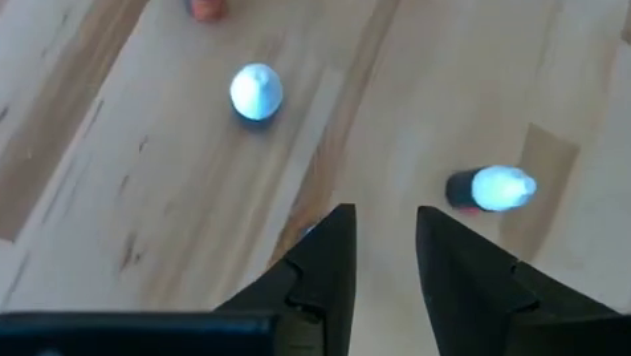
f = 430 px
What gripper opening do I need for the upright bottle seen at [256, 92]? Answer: 2.0cm.
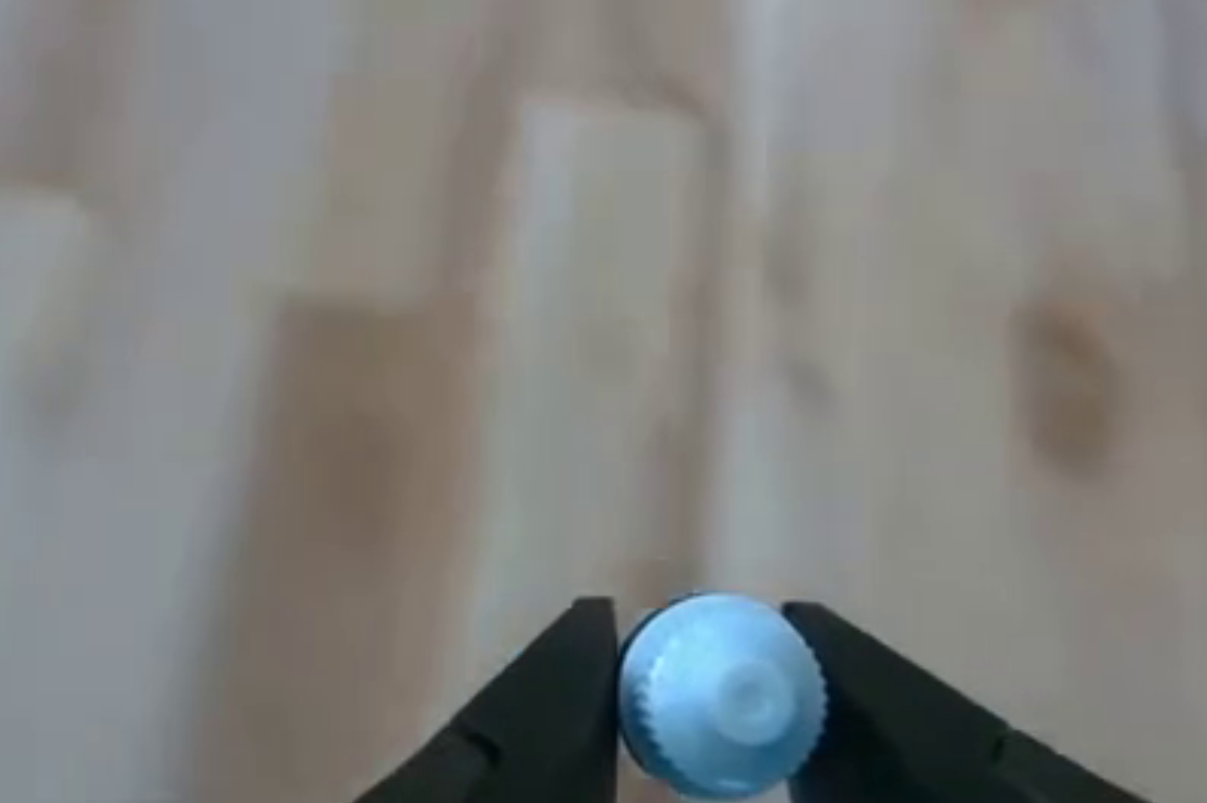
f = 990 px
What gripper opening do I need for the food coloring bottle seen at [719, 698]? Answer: 1.7cm.
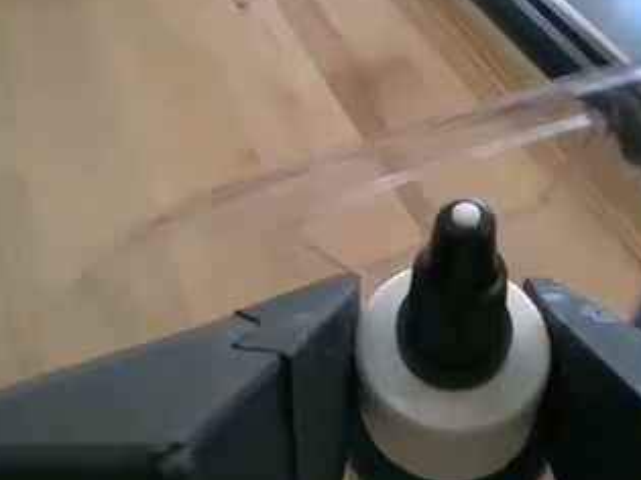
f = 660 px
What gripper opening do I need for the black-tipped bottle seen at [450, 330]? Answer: 1.3cm.
